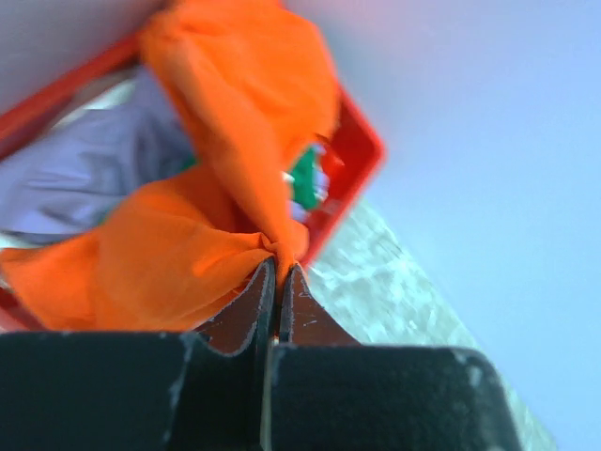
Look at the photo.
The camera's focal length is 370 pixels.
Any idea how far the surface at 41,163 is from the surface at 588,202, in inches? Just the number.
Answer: 21.5
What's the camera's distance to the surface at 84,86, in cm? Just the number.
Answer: 31.7
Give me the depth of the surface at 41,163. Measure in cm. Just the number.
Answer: 29.8
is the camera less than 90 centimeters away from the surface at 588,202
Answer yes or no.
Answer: yes
